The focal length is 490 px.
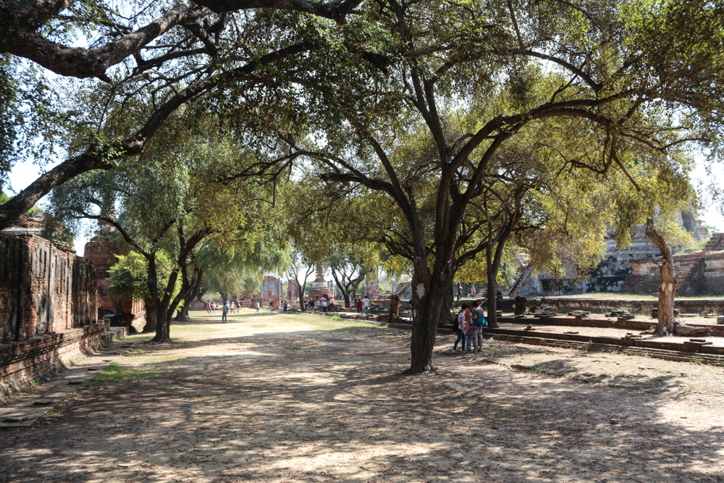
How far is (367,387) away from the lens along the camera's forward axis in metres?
8.87

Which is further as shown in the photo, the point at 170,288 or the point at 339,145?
the point at 170,288

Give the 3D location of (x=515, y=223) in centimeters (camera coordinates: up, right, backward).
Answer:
(69, 583, -1850)

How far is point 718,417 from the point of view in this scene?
241 inches

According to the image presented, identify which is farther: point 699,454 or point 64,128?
point 64,128

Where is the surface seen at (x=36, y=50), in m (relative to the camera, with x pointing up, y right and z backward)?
(1.85, -3.14, -4.71)

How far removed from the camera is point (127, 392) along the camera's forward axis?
8.43m

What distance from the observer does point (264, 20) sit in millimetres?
7832

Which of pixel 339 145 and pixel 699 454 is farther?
pixel 339 145

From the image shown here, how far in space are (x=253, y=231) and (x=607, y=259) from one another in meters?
24.5

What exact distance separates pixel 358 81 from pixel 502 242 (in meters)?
11.8

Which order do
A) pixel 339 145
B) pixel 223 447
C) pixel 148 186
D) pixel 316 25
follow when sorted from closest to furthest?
pixel 223 447 → pixel 316 25 → pixel 339 145 → pixel 148 186

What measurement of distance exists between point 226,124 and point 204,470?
17.9 ft

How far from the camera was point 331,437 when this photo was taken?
5465 mm

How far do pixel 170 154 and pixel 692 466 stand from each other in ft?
35.0

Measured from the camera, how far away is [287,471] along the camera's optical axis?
433 centimetres

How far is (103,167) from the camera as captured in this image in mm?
6379

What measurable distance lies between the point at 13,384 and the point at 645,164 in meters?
15.0

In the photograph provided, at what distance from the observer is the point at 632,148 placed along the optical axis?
10719 millimetres

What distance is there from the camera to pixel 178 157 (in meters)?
12.1

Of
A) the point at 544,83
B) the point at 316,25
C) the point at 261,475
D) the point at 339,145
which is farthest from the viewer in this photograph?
the point at 544,83

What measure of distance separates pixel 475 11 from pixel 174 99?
19.8ft

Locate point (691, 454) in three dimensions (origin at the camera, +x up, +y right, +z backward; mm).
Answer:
(-2076, 3216, -4758)
